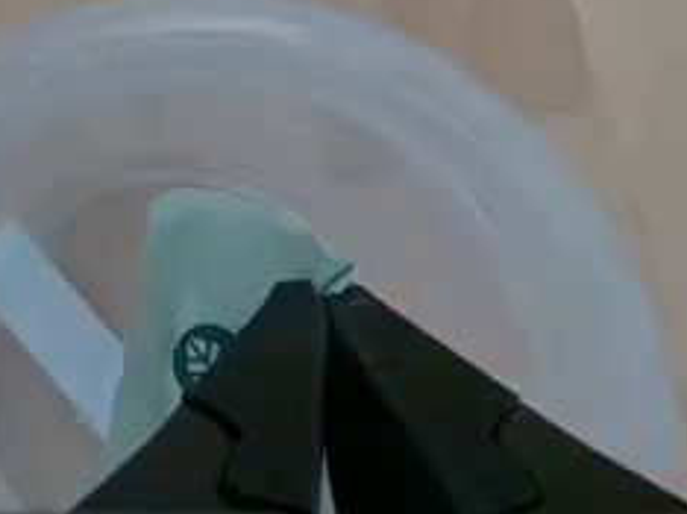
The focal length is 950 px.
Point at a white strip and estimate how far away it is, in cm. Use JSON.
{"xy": [36, 324], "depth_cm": 15.3}
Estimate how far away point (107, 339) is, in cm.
15.3
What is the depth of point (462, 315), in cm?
16.2
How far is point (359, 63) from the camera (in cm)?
16.0
